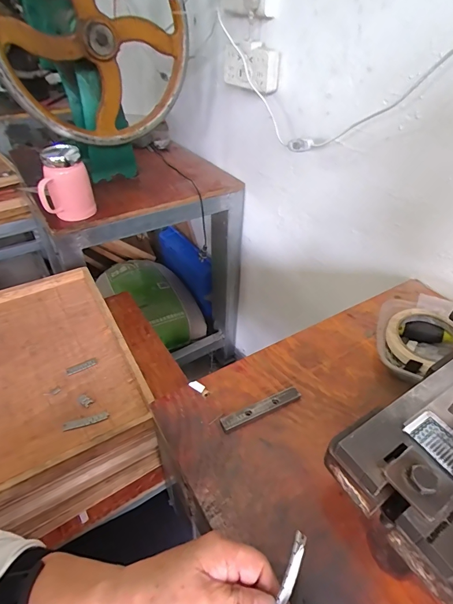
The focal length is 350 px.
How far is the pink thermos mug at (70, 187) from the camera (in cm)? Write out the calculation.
Edge pixels: (65, 143), (66, 221)
Actual span ≈ 16.6 cm
Span in pixels = √((66 - 65)² + (221 - 143)²) = 78 px
Depth = focal length · actual span / span in pixels = 350 · 16.6 / 78 = 74.5 cm
